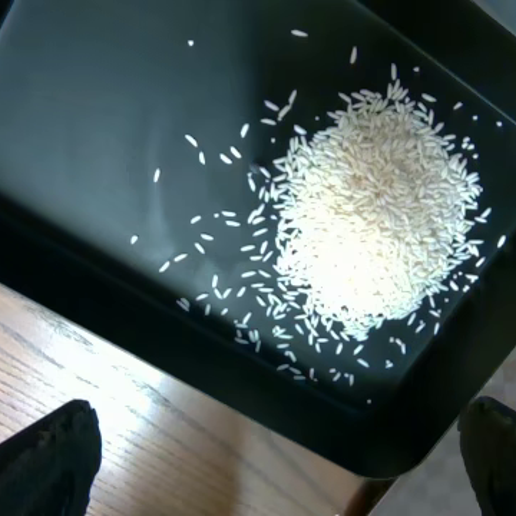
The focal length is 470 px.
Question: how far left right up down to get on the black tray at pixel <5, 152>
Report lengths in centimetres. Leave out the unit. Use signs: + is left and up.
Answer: [+12.2, +2.4]

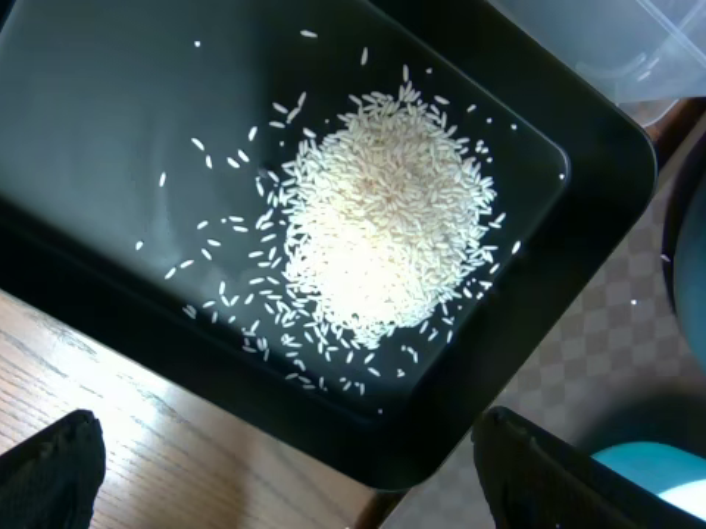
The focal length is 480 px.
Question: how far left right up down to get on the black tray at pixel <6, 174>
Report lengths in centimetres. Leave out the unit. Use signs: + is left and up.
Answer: [+12.3, +1.6]

